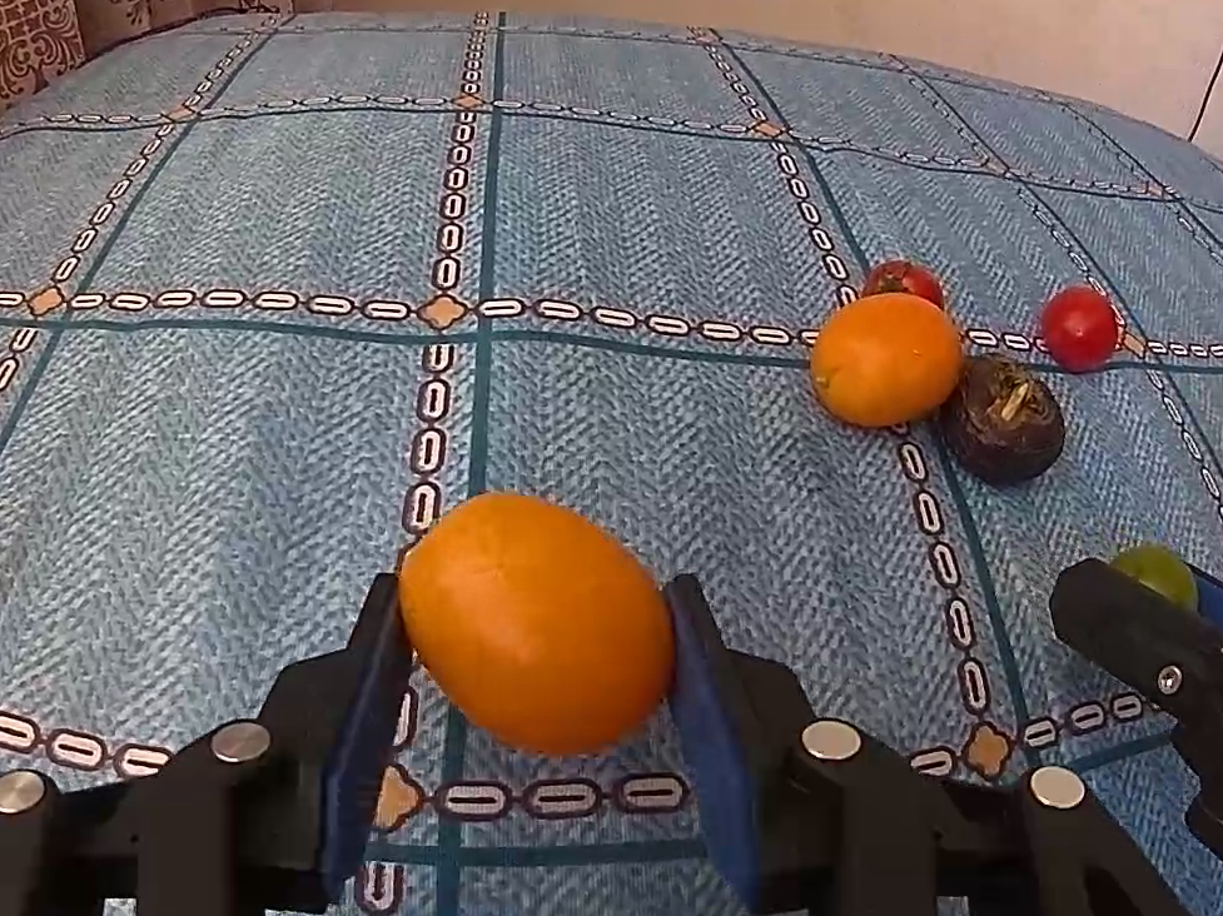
Across the image, toward the blue patterned cloth located at (257, 293), which way does the orange fruit located at (527, 610) need to go? Left or right? left
Would a 0.02 meters gap between the fingers be wide enough for the orange fruit located at (527, 610)? No
As the frame is displayed, does the blue patterned cloth located at (257, 293) sit down or up from the orange fruit located at (527, 610)? up
Thinking about the orange fruit located at (527, 610), would the blue patterned cloth located at (257, 293) need to go farther away from the camera or closer to the camera to end up in the same spot? closer
